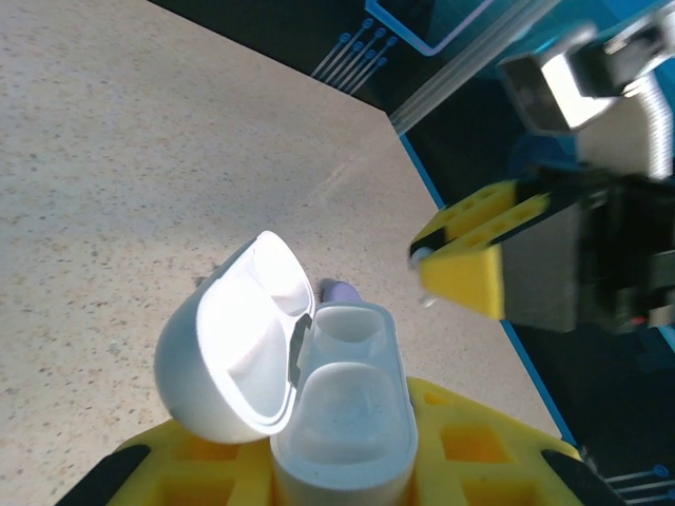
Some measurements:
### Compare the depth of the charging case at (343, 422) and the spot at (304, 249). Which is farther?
Looks like the spot at (304, 249).

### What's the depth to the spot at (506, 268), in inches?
About 6.7 inches.

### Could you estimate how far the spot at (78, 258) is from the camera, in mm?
278 millimeters, roughly.

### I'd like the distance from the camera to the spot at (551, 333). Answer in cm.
About 74.8 centimeters from the camera.

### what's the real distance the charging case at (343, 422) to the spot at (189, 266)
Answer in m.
Close to 0.300 meters.

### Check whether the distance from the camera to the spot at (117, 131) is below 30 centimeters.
No

